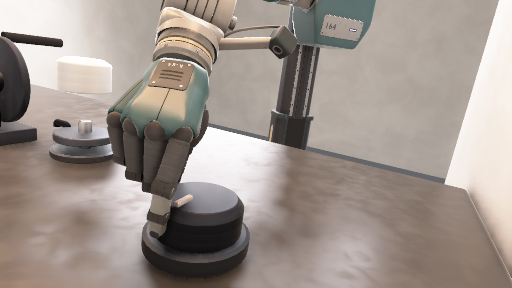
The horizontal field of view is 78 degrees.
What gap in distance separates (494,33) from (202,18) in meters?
0.742

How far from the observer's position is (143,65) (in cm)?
449.1

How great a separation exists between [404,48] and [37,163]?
13.957 ft

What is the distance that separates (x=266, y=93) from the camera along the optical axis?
15.846 ft

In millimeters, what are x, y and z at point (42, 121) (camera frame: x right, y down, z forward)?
(-463, -49, 686)

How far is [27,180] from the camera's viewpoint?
404 mm

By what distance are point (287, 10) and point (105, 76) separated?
14.528 feet

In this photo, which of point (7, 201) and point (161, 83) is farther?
point (7, 201)

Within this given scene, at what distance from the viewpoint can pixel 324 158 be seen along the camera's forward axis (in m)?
0.698

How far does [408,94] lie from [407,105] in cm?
13.8

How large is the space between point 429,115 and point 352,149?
103.4cm

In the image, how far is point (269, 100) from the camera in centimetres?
482.7

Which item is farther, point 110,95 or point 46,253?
point 110,95

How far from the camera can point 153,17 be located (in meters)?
4.458

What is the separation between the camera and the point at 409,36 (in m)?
3.877

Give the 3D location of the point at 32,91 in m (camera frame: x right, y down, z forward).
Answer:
(-0.720, -0.169, 1.020)

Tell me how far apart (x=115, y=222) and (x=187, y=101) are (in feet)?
0.542

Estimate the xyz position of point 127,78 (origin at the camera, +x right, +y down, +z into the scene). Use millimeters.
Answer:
(-1742, -888, 4292)

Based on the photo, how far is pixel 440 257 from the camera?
35.5 centimetres

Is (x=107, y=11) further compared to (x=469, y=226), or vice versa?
(x=107, y=11)

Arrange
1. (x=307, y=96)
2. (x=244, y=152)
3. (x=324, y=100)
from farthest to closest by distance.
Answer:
(x=324, y=100)
(x=307, y=96)
(x=244, y=152)

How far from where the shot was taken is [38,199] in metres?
0.362

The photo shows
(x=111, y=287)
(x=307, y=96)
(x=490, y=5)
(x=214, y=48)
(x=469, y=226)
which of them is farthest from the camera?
(x=490, y=5)
